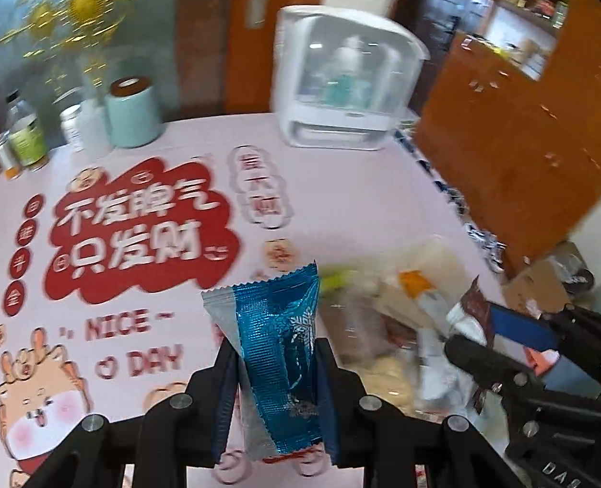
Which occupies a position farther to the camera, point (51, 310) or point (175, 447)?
point (51, 310)

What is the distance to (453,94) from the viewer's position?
1696mm

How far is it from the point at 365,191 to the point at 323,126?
0.155 metres

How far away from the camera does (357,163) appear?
2.008 ft

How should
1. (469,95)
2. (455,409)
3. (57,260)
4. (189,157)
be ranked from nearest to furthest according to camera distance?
(455,409)
(57,260)
(189,157)
(469,95)

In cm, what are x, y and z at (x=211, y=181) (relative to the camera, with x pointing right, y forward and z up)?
(-15.4, 49.7, 11.2)

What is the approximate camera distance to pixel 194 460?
0.057 metres

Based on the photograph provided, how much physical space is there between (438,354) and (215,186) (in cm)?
43.2

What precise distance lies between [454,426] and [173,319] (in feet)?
1.145

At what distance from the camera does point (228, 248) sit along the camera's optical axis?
42.1 cm

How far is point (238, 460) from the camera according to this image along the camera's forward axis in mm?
257

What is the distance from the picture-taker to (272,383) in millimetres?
101

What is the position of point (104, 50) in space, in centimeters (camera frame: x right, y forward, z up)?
(-38.9, 41.7, 42.6)

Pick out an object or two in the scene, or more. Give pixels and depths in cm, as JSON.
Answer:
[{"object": "brown packet", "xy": [478, 305], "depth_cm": 14.5}, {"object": "blue foil snack packet", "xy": [277, 355], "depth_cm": 10.3}, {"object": "pink printed tablecloth", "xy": [368, 216], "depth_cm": 52.0}, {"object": "pink printed table", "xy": [320, 197], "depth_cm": 52.3}]

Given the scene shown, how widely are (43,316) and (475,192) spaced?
2.197 m

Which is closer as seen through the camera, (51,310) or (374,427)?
(374,427)

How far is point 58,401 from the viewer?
0.233 m

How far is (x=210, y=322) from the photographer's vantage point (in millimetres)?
350
